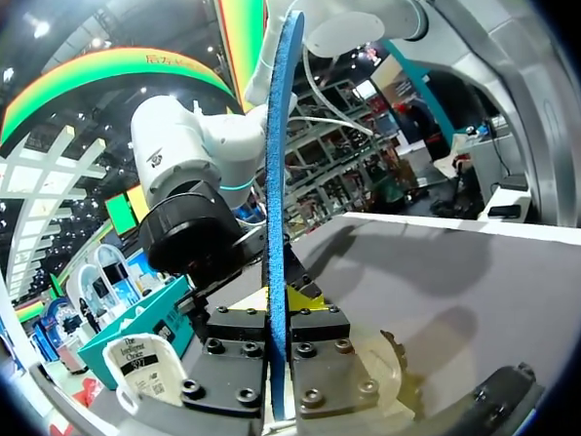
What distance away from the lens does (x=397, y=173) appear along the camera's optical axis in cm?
239.9

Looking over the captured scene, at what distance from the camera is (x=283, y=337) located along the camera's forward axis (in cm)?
8.2

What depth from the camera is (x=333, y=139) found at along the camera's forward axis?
2250mm

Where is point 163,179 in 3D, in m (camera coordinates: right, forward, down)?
(-0.129, 0.180, -0.038)

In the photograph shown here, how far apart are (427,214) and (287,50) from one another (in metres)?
2.230

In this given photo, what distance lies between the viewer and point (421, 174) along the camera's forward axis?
290.2 cm

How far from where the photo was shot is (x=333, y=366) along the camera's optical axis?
0.195 ft

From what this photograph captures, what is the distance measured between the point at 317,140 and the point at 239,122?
6.883ft

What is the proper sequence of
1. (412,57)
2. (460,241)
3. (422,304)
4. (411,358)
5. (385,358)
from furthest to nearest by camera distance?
(412,57) → (460,241) → (422,304) → (411,358) → (385,358)

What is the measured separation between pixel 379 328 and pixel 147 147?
348 millimetres

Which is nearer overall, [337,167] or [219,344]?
[219,344]

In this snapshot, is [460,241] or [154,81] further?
[154,81]

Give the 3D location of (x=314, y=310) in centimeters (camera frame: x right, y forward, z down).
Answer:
(1.1, 9.1, 4.4)

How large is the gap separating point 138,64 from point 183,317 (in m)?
4.246

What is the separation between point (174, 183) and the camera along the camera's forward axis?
184 millimetres

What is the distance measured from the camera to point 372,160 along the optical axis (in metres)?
2.415

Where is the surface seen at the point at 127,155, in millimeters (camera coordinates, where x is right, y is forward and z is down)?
(-4798, 4465, -1808)

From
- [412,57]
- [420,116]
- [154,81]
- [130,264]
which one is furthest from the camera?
[130,264]

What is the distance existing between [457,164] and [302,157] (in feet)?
5.390

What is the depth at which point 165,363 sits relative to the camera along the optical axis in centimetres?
10.2

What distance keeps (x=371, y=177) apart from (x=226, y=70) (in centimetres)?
459.9

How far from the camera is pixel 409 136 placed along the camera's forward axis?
11.179 ft

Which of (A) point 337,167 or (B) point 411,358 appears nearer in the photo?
(B) point 411,358
